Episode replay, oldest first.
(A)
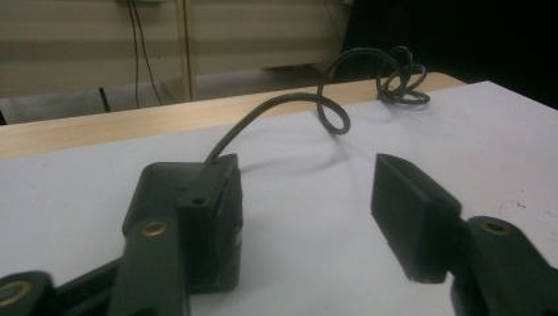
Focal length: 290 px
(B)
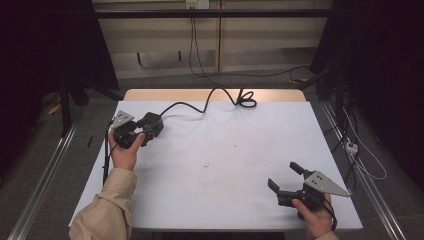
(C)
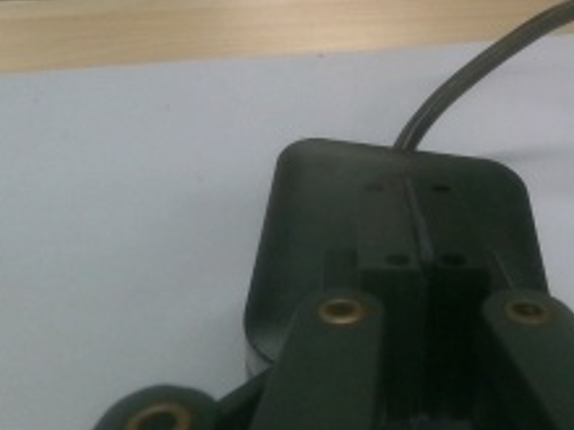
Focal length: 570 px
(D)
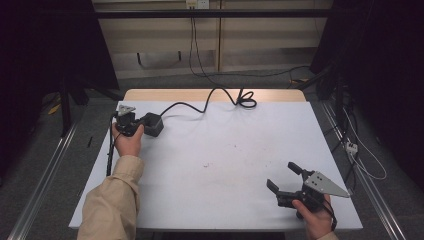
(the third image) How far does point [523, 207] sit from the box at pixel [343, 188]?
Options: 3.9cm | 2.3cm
3.9cm
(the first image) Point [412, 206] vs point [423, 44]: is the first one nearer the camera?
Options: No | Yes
Yes
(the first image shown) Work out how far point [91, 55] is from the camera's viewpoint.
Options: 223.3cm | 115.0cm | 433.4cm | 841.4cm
115.0cm
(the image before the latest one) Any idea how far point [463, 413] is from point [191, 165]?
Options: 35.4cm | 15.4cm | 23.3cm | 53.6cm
15.4cm
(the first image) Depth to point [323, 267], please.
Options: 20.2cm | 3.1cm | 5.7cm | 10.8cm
20.2cm
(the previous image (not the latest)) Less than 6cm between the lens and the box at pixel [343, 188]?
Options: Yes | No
No
